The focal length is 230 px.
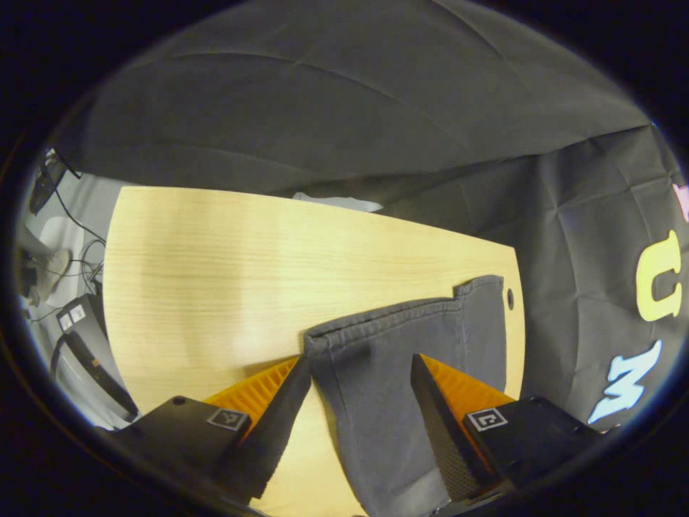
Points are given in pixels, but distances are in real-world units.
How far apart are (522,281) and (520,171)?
1.979ft

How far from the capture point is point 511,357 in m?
0.482

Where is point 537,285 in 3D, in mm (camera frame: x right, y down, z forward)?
(744, 116, 654)

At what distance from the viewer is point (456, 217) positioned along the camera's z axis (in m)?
1.057

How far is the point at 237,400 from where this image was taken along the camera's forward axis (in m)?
0.081

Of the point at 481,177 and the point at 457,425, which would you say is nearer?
the point at 457,425

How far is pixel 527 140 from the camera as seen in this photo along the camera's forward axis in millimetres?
589

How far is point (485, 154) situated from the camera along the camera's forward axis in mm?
761

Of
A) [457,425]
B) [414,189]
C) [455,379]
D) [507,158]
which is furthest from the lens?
[414,189]

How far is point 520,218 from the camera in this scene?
0.774 metres

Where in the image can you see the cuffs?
(395, 322)

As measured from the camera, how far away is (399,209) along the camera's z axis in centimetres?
135.7

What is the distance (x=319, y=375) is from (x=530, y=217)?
1.041 metres

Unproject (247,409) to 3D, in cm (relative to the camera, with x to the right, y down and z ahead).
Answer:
(-4.5, 7.6, 7.5)

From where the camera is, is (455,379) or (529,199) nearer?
(455,379)

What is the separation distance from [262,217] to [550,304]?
37.95 inches

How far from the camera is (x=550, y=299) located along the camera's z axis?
59.2cm

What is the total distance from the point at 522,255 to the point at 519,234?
0.361 feet
